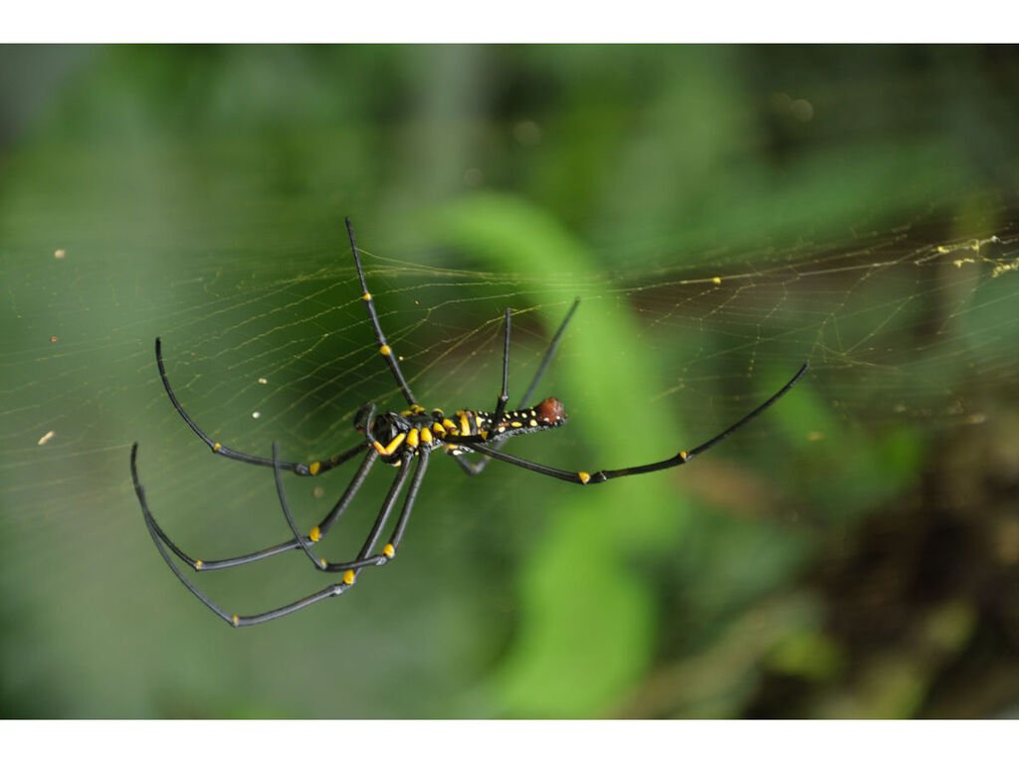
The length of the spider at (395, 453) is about 12.8 cm.
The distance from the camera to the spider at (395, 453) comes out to 23.9 cm.
